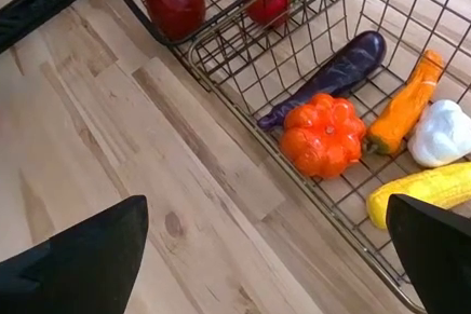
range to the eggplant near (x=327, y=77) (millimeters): 377
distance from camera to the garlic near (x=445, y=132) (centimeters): 30.7
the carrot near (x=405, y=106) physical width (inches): 1.2
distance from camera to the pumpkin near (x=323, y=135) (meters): 0.324
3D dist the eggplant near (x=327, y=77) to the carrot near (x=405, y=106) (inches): 3.3
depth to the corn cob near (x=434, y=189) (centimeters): 30.2
